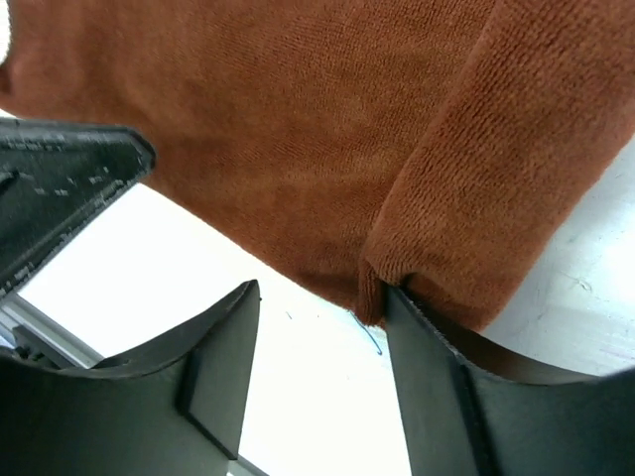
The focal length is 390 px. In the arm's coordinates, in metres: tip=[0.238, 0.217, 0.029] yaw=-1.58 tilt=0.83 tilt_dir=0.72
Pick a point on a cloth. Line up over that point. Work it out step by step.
Cloth: pixel (409, 143)
Spot straight below the gripper: (327, 287)
Gap right in the picture ≈ 0.030 m
Gap up in the picture ≈ 0.055 m
Picture right, in the arm's axes = (cos(yaw), sin(yaw)) = (cos(-1.58), sin(-1.58)) = (-0.009, -1.000)
Picture up, in the arm's axes = (-sin(yaw), cos(yaw)) = (1.000, -0.009)
Move = gap right * picture right + gap up * picture up = 0.030 * (-0.009, -1.000) + 0.055 * (1.000, -0.009) = (0.055, -0.030) m
Goal = tip + move = (0.238, 0.217) + (0.055, -0.030) = (0.293, 0.187) m
Distance to move = sqrt(0.055^2 + (-0.030)^2) = 0.063 m
Already lined up (within 0.02 m)? 0.063 >= 0.02, so no
